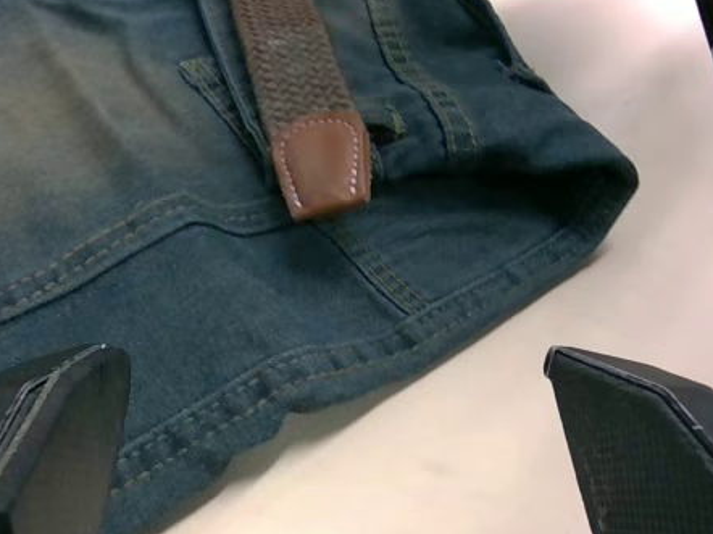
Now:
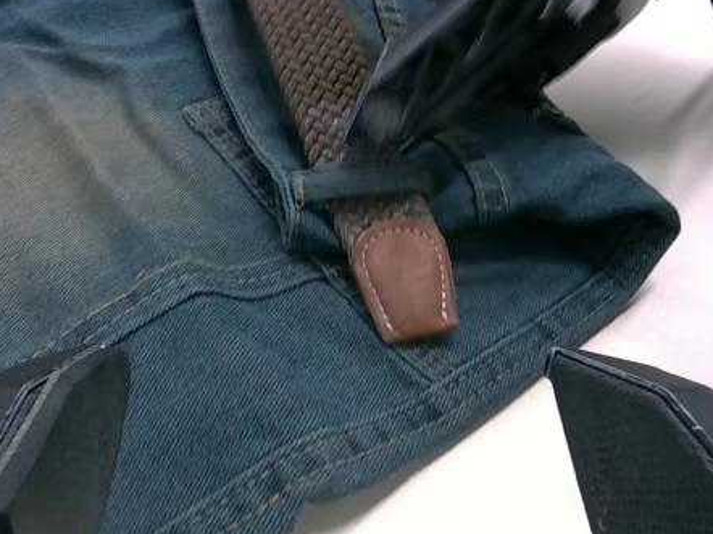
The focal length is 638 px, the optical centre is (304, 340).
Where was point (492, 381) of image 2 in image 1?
[463, 317]
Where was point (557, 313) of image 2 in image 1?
[524, 262]
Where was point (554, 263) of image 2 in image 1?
[522, 216]
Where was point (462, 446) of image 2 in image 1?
[434, 373]
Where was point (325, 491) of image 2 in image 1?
[308, 401]
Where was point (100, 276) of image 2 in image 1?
[100, 207]
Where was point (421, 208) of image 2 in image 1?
moved
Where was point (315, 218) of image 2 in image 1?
moved
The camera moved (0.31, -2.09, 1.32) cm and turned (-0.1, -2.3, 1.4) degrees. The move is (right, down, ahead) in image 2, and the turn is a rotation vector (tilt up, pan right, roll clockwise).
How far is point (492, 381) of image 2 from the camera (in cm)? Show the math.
In image 1: (463, 317)
Lens distortion: small
Corrected for the turn = (463, 317) rotated by (0.1, 2.3, -1.4) degrees = (490, 311)
Parallax in y = 311 - 381 = -70 px
Pixels from centre = 311 - 340 = -29 px
Depth = (focal length × move down - pixels from centre × move ahead) / parallax = (638 × (-2.09) - (-29) × 1.32) / (-70) = (-1333.42 - (-38.28)) / (-70) = -1295.14 / (-70) = 18.5 cm
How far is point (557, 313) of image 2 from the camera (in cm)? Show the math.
In image 1: (524, 262)
Lens distortion: small
Corrected for the turn = (524, 262) rotated by (0.1, 2.3, -1.4) degrees = (551, 254)
Parallax in y = 254 - 313 = -59 px
Pixels from centre = 254 - 340 = -86 px
Depth = (focal length × move down - pixels from centre × move ahead) / parallax = (638 × (-2.09) - (-86) × 1.32) / (-59) = (-1333.42 - (-113.52)) / (-59) = -1219.9 / (-59) = 20.7 cm
